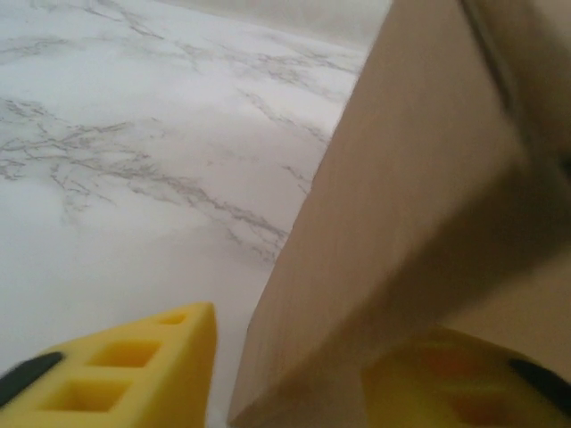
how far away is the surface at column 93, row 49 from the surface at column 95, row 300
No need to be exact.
Approximately 20 centimeters.
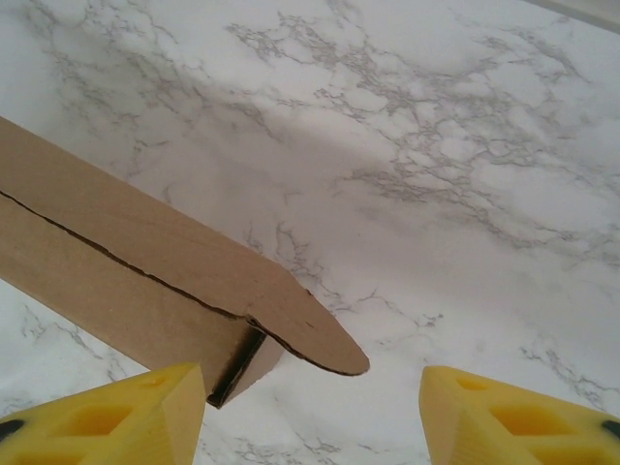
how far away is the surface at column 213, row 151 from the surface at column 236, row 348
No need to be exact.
Approximately 24 centimeters.
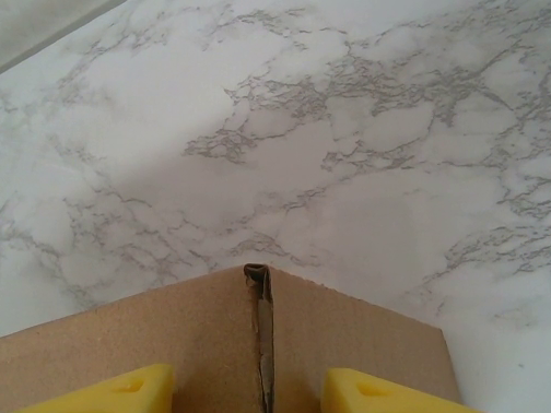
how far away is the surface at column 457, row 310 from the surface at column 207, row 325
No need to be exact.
Approximately 16 centimeters.
